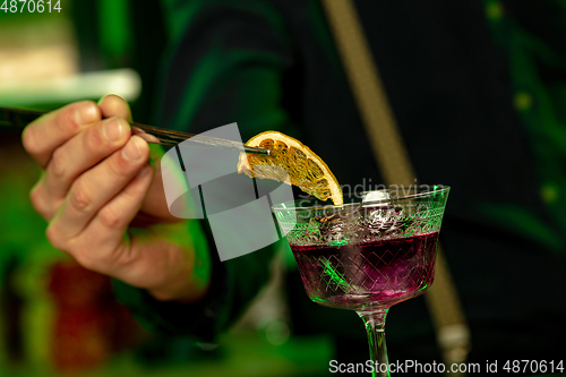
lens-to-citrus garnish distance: 0.39 metres
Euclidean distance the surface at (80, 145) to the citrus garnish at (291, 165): 0.11 metres
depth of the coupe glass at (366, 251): 0.37 metres
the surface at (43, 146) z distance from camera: 0.39 metres
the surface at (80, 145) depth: 0.38 metres
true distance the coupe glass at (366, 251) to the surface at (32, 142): 0.19 metres
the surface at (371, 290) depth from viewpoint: 0.37 metres
